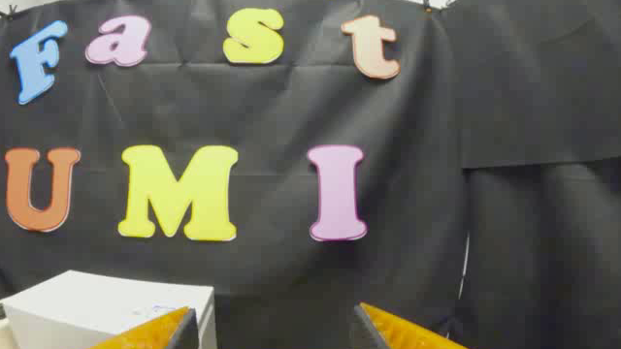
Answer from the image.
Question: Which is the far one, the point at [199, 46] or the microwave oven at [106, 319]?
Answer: The point at [199, 46] is the farther one.

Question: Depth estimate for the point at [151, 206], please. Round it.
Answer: About 80 cm.

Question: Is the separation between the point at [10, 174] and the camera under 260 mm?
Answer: No

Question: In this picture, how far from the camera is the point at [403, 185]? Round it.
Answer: Approximately 92 cm.

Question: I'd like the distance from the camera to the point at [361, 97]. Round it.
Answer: It's roughly 94 cm from the lens.

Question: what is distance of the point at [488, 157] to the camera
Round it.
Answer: 83 cm or so.

